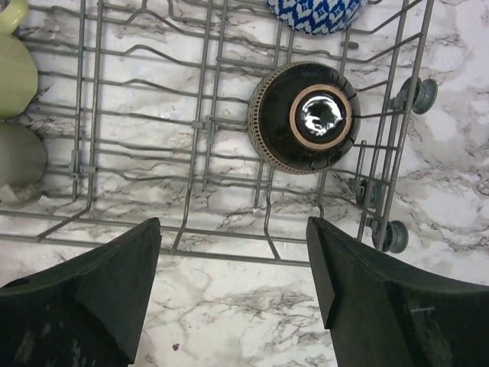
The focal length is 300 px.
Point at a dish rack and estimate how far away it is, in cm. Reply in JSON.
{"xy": [396, 105], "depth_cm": 24.1}
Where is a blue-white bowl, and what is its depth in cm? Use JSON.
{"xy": [311, 17], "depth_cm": 27.0}
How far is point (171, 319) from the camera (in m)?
0.342
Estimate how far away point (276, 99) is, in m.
0.257
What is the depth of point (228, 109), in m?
0.311
